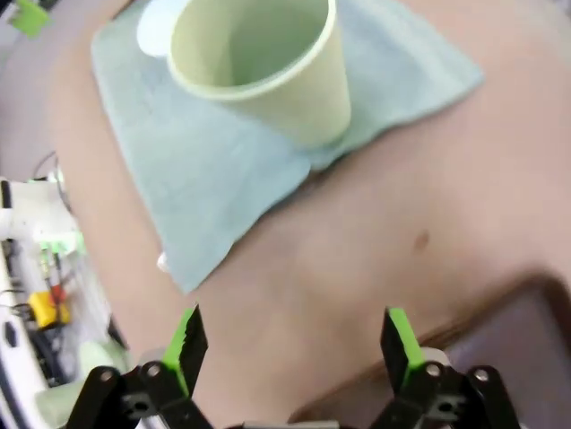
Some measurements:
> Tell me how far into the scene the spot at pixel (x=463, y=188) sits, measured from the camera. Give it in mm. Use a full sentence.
The distance between the lens and the spot at pixel (x=463, y=188) is 244 mm.
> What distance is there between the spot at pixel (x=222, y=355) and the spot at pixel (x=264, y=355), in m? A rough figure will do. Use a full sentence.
The spot at pixel (x=222, y=355) and the spot at pixel (x=264, y=355) are 0.05 m apart.
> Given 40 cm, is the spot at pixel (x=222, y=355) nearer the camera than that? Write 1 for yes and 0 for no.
1
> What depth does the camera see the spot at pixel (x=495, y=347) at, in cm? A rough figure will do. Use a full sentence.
The camera is separated from the spot at pixel (x=495, y=347) by 22 cm.
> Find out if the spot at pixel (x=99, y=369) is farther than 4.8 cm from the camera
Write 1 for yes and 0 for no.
1
